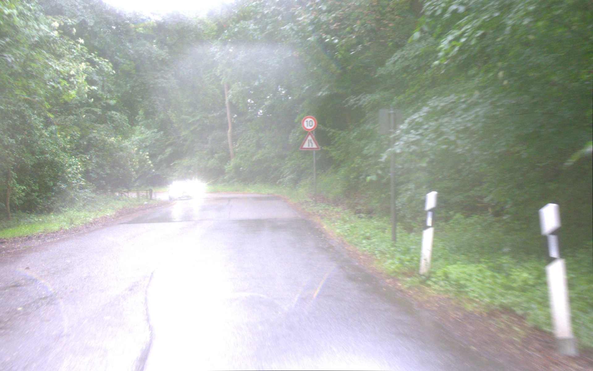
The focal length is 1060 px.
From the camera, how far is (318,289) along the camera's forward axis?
1359cm

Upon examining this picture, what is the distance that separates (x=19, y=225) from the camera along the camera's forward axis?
31032 millimetres

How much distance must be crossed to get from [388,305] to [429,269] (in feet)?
8.95

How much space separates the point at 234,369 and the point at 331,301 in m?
4.18

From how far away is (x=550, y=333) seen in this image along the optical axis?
9.58 m

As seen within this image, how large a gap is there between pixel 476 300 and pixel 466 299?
0.13m

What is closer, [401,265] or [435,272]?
[435,272]

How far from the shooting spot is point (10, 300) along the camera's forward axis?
1240 centimetres

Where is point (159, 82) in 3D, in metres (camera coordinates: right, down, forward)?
(-8.08, -5.87, 63.14)

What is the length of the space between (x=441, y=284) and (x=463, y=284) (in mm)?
379

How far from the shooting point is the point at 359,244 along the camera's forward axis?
21110mm

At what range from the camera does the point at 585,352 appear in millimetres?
8279

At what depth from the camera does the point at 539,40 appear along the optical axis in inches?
720

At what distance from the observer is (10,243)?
23.9 m

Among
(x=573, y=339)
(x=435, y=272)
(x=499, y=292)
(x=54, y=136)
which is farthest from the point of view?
(x=54, y=136)

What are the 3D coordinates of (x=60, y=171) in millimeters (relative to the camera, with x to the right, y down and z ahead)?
(-8181, -371, 36997)

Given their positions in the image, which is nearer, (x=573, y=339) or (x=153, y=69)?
(x=573, y=339)

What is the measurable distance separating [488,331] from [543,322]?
53 centimetres

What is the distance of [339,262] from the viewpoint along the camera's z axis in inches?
679

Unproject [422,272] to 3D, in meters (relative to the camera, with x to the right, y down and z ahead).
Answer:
(1.80, 1.27, 14.81)

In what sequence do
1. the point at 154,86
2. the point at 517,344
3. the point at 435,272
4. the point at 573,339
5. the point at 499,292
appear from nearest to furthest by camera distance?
1. the point at 573,339
2. the point at 517,344
3. the point at 499,292
4. the point at 435,272
5. the point at 154,86

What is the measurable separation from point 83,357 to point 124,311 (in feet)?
8.88

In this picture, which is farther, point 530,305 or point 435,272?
point 435,272
